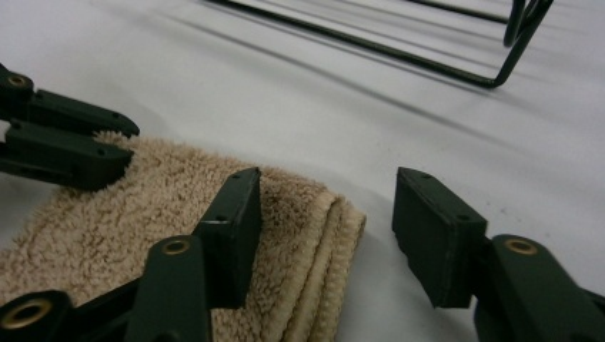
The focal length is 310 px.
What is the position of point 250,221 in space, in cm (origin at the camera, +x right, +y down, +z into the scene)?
(-1.3, 1.3, 7.7)

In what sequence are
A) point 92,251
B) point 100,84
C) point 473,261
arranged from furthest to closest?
point 100,84
point 92,251
point 473,261

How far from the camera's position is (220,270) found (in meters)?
0.07

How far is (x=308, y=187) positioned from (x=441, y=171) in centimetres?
6.4

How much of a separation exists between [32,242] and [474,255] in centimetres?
13.7

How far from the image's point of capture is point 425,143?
130 millimetres

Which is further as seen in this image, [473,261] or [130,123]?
[130,123]

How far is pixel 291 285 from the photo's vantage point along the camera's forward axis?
8.8 centimetres

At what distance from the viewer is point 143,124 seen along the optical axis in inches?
6.44

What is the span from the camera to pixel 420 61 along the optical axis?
0.15m

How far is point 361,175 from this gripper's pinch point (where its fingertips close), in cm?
2.2

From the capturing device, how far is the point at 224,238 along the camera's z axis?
6.4 cm

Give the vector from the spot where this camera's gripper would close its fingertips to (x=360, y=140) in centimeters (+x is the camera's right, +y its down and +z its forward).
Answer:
(1.7, -2.0, 2.4)

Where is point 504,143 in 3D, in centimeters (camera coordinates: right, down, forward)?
(8.2, -1.1, 12.5)

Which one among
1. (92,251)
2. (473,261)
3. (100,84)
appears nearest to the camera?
(473,261)

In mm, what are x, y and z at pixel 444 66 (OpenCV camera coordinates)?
(67, -49, 145)

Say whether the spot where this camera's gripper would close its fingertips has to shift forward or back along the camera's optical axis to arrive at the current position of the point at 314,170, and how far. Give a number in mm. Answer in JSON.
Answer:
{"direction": "forward", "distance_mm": 20}

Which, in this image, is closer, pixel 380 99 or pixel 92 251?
pixel 92 251

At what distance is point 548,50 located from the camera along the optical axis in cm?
14.4

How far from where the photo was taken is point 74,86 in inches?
7.51

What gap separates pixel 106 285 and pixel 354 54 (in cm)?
14.8

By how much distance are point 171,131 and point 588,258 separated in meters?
0.18

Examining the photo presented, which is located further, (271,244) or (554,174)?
(554,174)

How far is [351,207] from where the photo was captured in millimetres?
89

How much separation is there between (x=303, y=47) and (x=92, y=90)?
130mm

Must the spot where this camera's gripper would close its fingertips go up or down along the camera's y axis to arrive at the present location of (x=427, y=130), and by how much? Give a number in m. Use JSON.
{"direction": "up", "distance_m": 0.024}

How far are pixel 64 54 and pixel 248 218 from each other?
221mm
